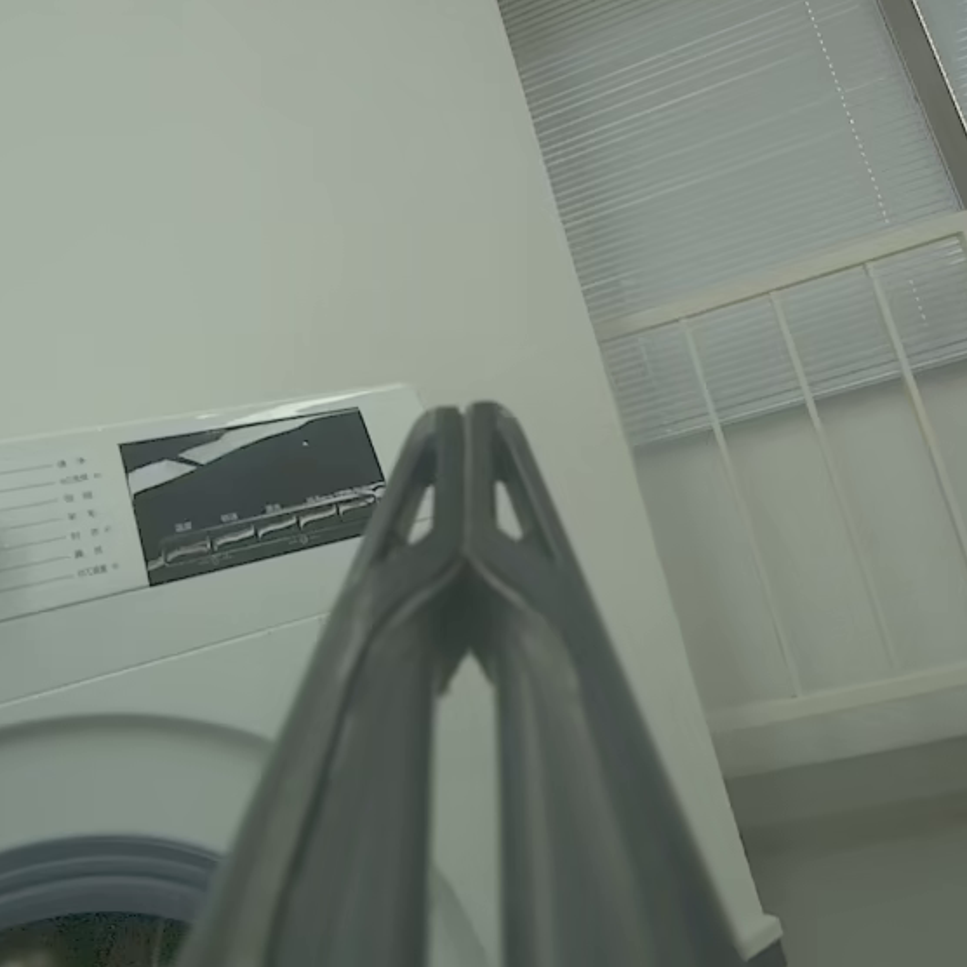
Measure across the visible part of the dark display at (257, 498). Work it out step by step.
Physical span ≈ 8.1 cm
Opposite edges: (242, 426), (271, 557)
Apparent span = √((271 - 242)² + (557 - 426)²) = 134 px
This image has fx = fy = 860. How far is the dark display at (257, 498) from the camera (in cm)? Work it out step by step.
Distance = focal length · physical span / apparent span = 860 · 8.1 / 134 = 52.0 cm
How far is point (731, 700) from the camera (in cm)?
171.3
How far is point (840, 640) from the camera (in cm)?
165.0
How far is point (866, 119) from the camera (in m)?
1.559
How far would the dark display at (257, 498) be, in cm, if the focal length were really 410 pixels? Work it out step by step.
Distance = focal length · physical span / apparent span = 410 · 8.1 / 134 = 24.8 cm
